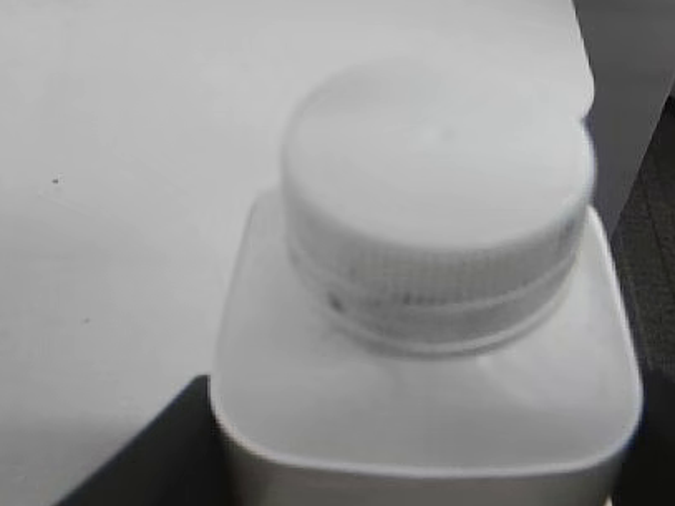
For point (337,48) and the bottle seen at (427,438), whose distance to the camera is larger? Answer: point (337,48)
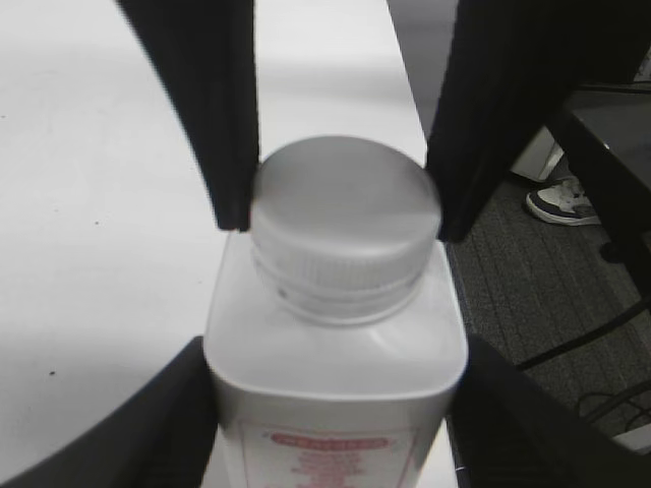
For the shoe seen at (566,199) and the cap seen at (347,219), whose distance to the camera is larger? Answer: shoe
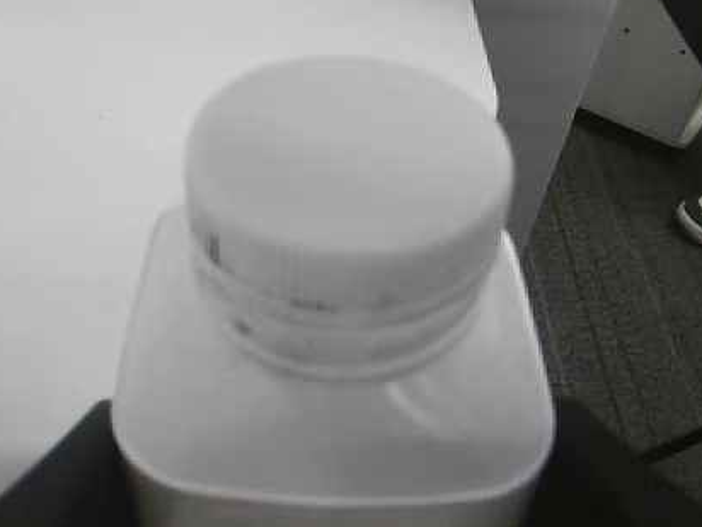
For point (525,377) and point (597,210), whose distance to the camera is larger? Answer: point (597,210)
